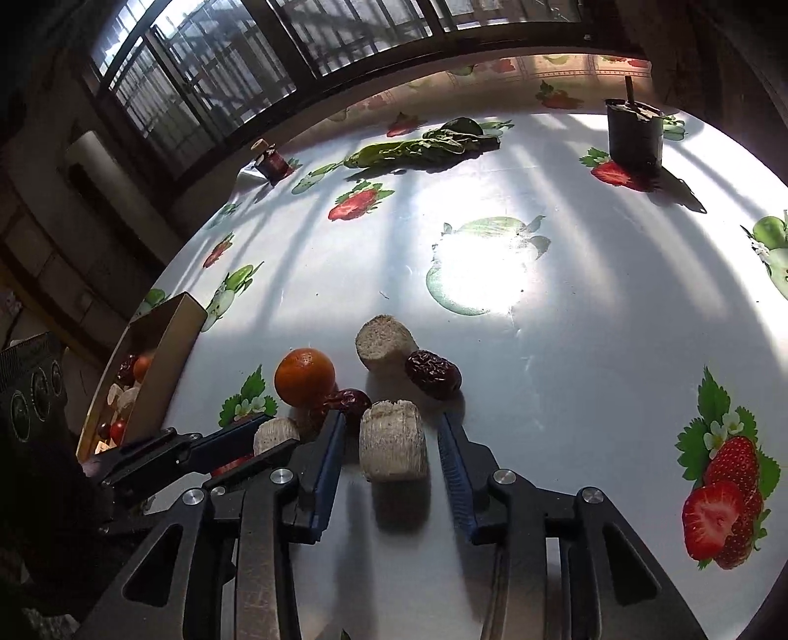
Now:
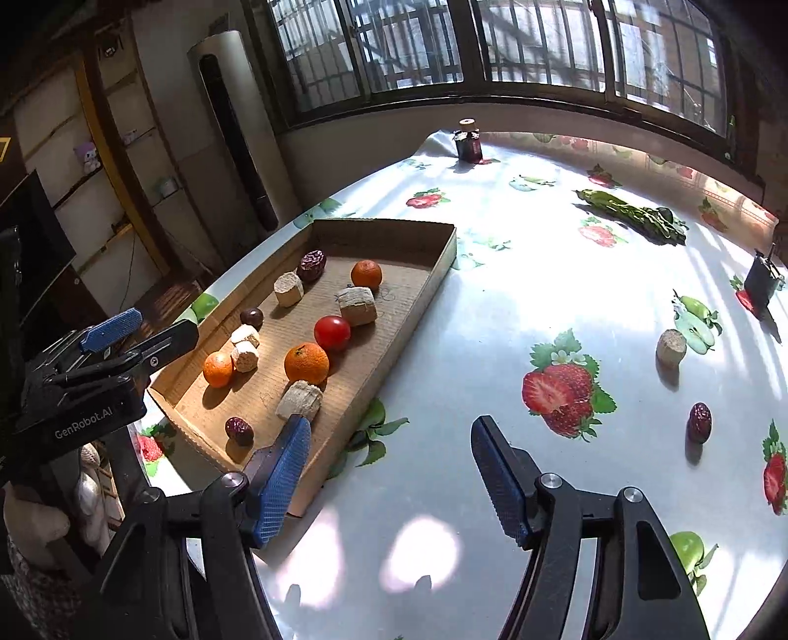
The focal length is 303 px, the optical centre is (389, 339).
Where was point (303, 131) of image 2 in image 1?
[181, 199]
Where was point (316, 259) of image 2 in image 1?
[127, 364]
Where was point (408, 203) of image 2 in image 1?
[204, 264]
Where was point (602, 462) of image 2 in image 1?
hidden
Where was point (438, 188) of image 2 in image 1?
[231, 233]
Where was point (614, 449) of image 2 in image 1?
hidden
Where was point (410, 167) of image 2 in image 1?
[222, 216]
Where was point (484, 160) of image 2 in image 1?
[288, 172]
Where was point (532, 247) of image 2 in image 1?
[267, 268]
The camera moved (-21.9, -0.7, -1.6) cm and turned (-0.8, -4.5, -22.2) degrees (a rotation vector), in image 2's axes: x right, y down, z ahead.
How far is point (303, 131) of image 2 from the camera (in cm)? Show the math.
In image 1: (181, 199)
Lens distortion: too large to triangulate
Depth by eye ≈ 145.4 cm
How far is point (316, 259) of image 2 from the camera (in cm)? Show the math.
In image 1: (127, 364)
Lens distortion: too large to triangulate
Depth by eye ≈ 31.9 cm
